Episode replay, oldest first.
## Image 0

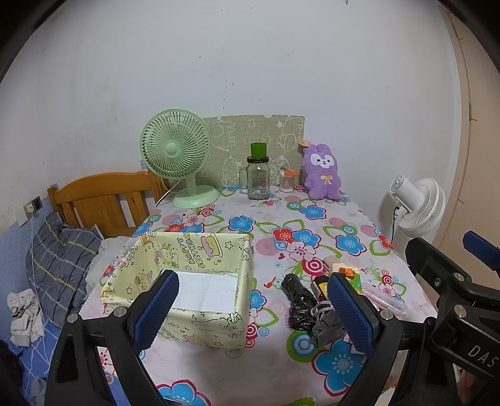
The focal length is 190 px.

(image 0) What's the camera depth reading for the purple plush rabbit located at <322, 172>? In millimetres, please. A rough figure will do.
627
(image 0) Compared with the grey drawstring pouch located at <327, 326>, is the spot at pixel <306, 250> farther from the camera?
Yes.
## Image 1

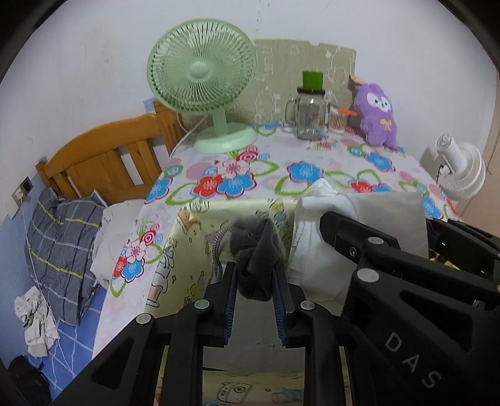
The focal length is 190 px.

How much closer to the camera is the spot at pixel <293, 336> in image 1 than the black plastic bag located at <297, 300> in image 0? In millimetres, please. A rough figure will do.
204
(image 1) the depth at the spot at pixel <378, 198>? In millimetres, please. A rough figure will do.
89
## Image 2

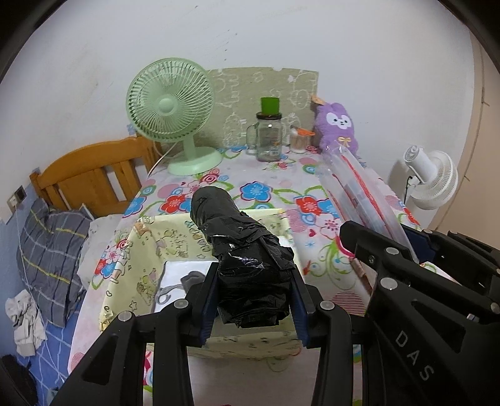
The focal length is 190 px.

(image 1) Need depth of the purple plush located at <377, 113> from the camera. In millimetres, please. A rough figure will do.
406
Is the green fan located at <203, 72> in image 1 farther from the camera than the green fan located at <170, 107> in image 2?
No.
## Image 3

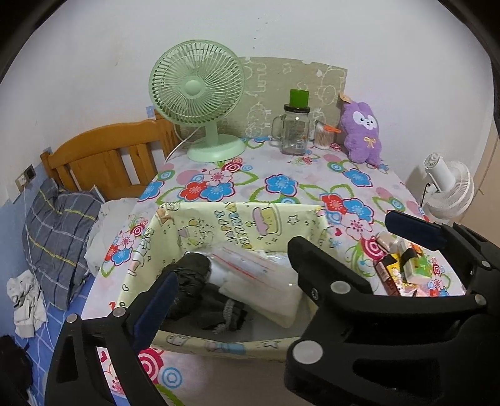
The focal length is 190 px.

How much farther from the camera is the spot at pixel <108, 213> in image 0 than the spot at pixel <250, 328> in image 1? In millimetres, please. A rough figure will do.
626
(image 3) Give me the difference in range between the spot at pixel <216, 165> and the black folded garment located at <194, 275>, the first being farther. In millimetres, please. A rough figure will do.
288
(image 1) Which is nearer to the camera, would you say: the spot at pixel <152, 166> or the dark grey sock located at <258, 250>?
dark grey sock located at <258, 250>
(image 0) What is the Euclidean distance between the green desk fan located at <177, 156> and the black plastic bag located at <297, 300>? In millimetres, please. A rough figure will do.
466
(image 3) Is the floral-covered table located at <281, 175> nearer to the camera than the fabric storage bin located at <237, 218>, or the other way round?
fabric storage bin
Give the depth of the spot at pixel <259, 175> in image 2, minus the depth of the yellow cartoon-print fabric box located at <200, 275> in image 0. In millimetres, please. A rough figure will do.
144
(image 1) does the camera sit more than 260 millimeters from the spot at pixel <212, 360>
No.
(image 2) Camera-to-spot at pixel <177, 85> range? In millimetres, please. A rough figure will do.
315
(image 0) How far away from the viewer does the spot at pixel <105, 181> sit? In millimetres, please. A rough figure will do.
714
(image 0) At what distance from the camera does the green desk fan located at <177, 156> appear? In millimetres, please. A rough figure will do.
492
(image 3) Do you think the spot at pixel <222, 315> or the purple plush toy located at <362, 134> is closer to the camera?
spot at pixel <222, 315>
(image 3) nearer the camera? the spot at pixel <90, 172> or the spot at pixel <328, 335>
spot at pixel <328, 335>
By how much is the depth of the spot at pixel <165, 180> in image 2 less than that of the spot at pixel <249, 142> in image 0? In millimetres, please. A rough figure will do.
200
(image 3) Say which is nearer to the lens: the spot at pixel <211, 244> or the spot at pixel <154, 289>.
spot at pixel <154, 289>
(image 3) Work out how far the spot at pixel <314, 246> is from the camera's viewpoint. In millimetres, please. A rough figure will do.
90
